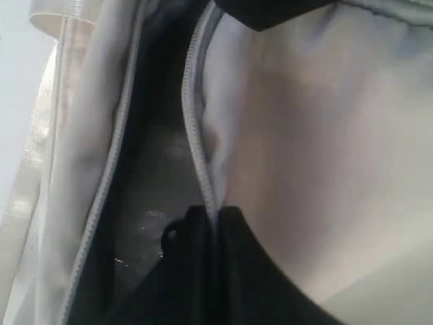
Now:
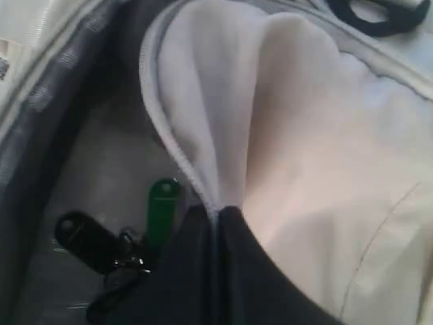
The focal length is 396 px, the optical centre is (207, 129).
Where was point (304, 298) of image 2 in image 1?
on the gripper
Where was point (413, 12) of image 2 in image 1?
out of view
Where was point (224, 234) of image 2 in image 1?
on the gripper
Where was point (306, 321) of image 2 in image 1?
on the gripper
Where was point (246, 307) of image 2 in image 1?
on the gripper
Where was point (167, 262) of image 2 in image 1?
on the gripper
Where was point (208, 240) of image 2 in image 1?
on the gripper
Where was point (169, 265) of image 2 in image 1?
on the gripper
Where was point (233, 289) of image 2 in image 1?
on the gripper
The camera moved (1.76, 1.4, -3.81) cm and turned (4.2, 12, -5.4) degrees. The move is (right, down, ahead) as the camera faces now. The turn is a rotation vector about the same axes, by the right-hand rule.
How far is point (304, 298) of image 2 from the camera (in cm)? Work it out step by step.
In image 1: it moves with the camera, so can't triangulate
Depth ≈ 7.2 cm
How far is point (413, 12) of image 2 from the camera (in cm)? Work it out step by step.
In image 1: out of view, so can't triangulate
Depth ≈ 20.9 cm
